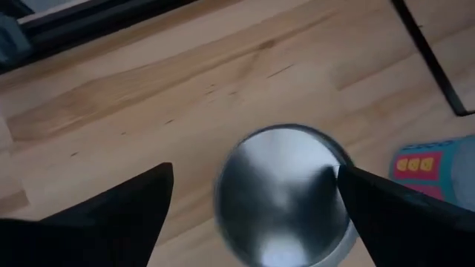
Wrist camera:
(1) how much do we shift the wrist sideways to center the fingers on the silvery lid at (286, 188)
Reply in plain English.
Solution: The left/right gap between the gripper fingers and the silvery lid at (286, 188) measures 0.4 in right.
(2) camera to the silvery lid at (286, 188) distance pls
Reply in plain English.
Solution: The estimated depth of the silvery lid at (286, 188) from the camera is 4.2 in.
